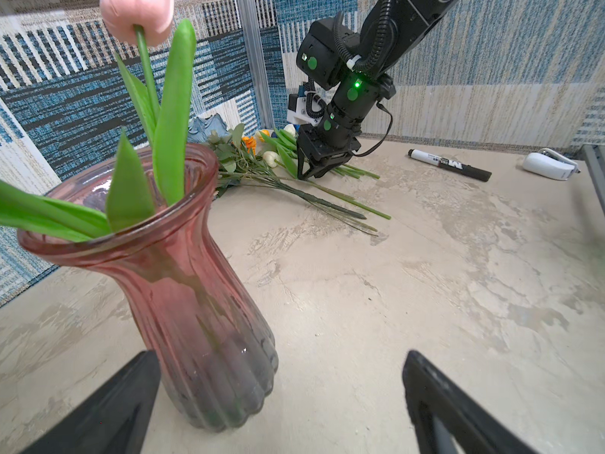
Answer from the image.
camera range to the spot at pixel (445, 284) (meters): 0.320
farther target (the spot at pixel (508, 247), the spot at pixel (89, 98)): spot at pixel (89, 98)
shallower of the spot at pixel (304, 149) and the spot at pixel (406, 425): spot at pixel (406, 425)
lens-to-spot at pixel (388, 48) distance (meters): 0.298
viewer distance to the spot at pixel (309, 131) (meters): 0.420
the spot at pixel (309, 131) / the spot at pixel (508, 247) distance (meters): 0.315
